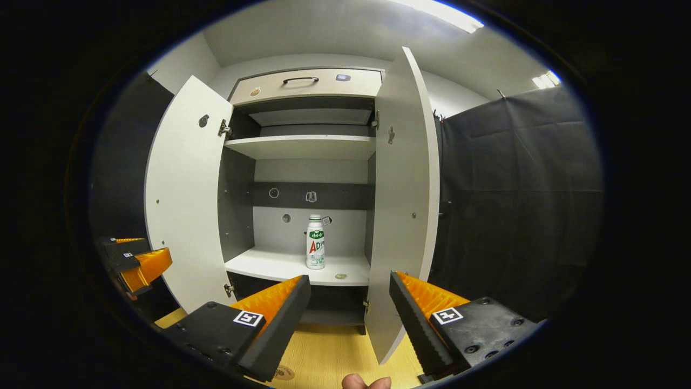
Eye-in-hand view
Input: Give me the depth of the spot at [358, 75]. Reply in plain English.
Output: Somewhere near 0.440 m.
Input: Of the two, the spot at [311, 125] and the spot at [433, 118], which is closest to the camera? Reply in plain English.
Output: Going with the spot at [433, 118].
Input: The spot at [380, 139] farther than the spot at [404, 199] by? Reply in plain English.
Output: Looks like 0.146 m.
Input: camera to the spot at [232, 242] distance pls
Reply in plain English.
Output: 0.493 m.
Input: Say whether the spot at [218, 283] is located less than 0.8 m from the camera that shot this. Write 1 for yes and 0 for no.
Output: 1
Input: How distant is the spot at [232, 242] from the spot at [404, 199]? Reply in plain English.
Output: Approximately 0.568 m.
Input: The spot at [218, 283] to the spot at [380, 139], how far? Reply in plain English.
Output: Straight line: 0.654 m.
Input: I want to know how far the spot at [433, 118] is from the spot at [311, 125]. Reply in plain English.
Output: Looks like 0.626 m.
